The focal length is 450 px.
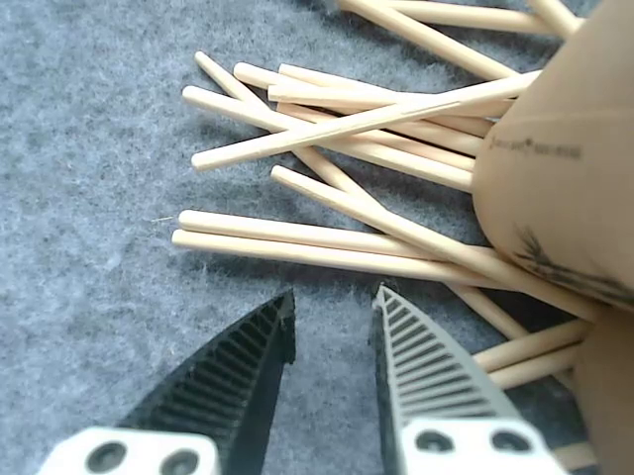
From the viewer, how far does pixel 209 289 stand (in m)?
0.136

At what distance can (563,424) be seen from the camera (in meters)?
0.126

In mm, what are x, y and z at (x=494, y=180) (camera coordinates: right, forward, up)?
(42, 105, 13)

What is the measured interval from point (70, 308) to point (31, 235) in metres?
0.027

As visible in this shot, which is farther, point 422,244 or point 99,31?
point 99,31

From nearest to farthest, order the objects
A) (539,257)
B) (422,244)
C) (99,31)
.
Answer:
(539,257)
(422,244)
(99,31)

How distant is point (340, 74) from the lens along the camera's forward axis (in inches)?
5.51

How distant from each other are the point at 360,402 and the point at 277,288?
0.133 ft

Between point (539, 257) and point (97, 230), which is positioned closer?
point (539, 257)

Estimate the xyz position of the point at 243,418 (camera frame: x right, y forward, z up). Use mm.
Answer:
(-14, 85, -34)

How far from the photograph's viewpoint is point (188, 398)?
8.9cm

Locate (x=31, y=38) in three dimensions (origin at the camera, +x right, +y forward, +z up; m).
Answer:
(-0.095, 0.148, 0.066)

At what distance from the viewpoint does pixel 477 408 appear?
0.083 metres

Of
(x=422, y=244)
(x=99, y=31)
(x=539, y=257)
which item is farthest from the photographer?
(x=99, y=31)

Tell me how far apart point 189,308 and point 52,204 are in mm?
55

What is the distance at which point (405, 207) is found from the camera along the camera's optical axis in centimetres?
13.5

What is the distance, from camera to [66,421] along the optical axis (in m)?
0.135

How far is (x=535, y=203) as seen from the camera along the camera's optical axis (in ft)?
0.278

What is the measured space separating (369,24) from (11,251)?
0.437 ft

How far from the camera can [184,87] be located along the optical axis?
14.3 cm

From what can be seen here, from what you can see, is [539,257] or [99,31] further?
[99,31]

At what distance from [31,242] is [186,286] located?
52 mm

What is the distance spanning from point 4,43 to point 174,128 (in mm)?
67
